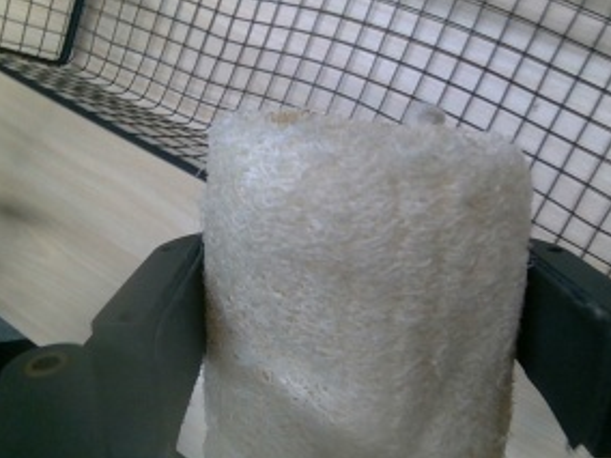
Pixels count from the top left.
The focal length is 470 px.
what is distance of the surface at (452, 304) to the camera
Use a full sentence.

The surface at (452, 304) appears at a camera distance of 7.2 cm.

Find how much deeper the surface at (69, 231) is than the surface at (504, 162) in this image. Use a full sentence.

The depth of the surface at (69, 231) exceeds that of the surface at (504, 162) by 26.7 cm.

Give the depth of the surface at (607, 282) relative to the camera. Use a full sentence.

Measured from the camera, the surface at (607, 282) is 7.6 cm away.

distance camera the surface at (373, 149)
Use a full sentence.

Seen from the camera, the surface at (373, 149) lies at a depth of 6.5 cm.

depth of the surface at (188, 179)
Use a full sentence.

Measured from the camera, the surface at (188, 179) is 29.2 cm away.

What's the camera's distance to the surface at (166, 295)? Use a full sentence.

The z-distance from the camera to the surface at (166, 295) is 7.6 cm.

